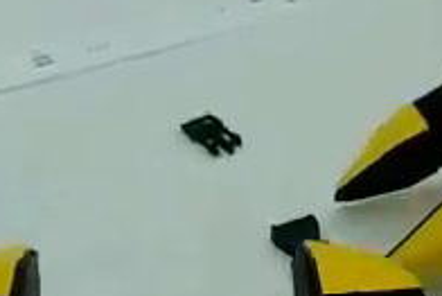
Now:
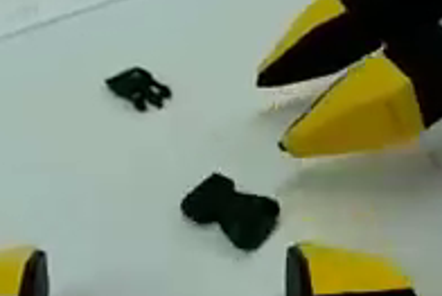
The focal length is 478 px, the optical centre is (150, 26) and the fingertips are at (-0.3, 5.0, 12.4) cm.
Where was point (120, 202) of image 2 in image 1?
[195, 242]
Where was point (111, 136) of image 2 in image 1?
[183, 180]
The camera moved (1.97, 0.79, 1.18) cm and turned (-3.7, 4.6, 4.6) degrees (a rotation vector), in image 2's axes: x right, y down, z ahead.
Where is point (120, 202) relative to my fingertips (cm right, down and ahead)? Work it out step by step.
Match in image 1: (195, 242)
Lens distortion: too large to triangulate
Estimated depth ≈ 15.4 cm
Right of the camera ≈ -1.0 cm
Down from the camera ≈ 5.9 cm
From the fingertips = (right, down, depth) − fingertips = (-1.0, 5.9, 15.4) − (-0.3, 5.0, 12.4) = (-0.7, 0.9, 3.0) cm
Between the fingers? no
